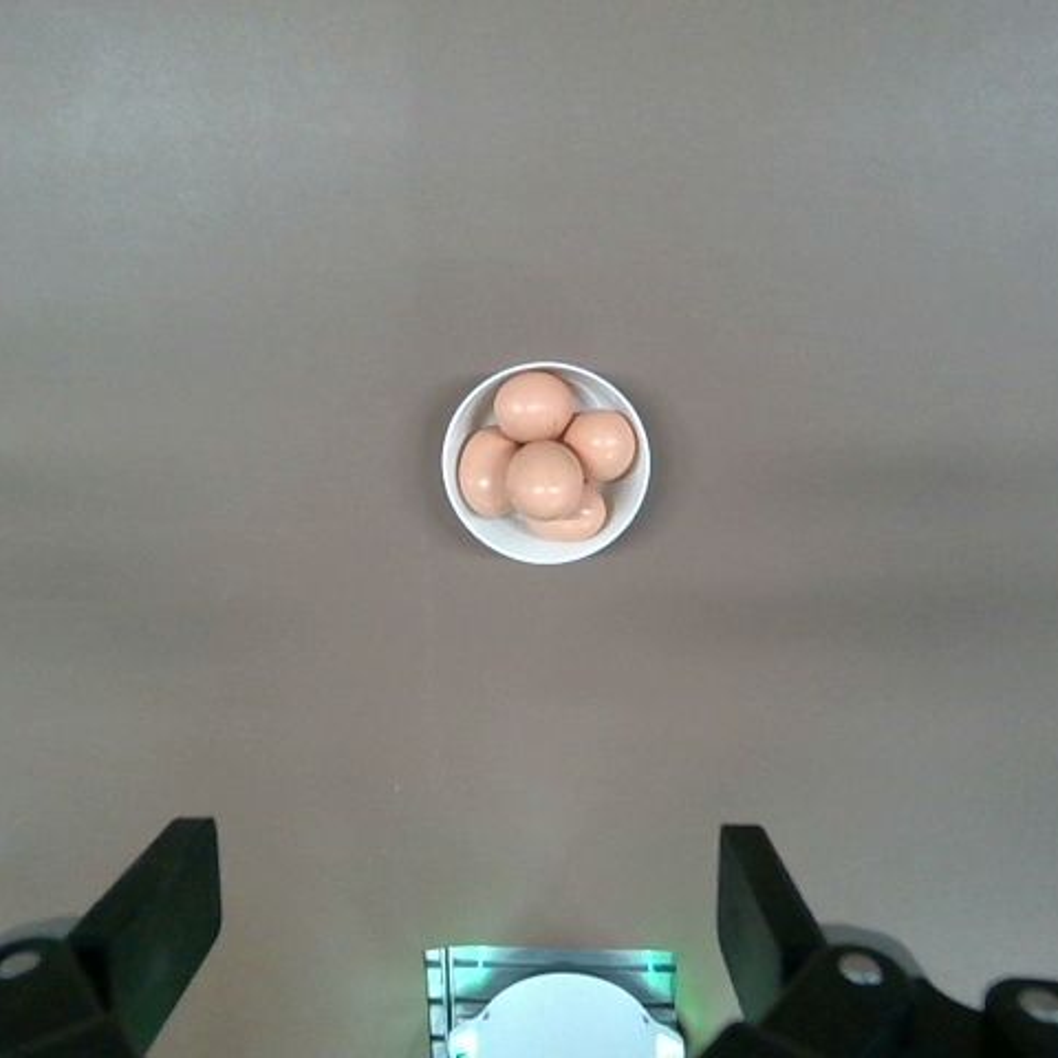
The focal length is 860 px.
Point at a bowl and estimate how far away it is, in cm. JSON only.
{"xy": [505, 534], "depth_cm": 51.3}
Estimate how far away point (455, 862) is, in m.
0.64
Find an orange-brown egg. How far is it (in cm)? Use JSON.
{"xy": [490, 450], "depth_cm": 49.2}
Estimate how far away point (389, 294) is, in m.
0.51
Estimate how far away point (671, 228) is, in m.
0.49
